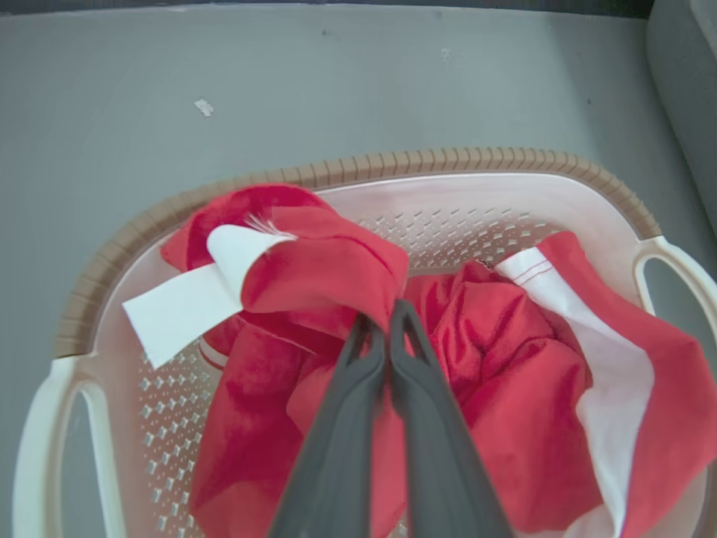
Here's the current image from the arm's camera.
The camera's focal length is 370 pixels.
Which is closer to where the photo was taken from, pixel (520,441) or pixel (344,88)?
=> pixel (520,441)
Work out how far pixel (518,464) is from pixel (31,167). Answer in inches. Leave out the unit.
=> 16.2
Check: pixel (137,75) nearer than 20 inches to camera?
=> Yes
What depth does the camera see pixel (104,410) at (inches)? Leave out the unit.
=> 6.3
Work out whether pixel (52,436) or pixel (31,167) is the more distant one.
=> pixel (31,167)
